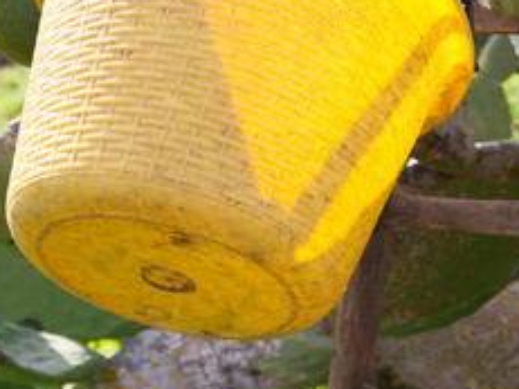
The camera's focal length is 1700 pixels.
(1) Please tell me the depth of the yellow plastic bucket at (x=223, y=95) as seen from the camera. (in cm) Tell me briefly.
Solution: 110.9 cm or so.
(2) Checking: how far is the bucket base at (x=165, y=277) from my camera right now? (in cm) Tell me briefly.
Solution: Depth: 116.6 cm.
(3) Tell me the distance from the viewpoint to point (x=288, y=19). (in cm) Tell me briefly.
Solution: 113.4 cm.
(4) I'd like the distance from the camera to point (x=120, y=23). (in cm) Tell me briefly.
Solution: Depth: 113.4 cm.
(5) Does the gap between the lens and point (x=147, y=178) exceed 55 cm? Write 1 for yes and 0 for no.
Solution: 1
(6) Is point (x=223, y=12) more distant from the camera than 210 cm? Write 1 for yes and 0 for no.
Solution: 0
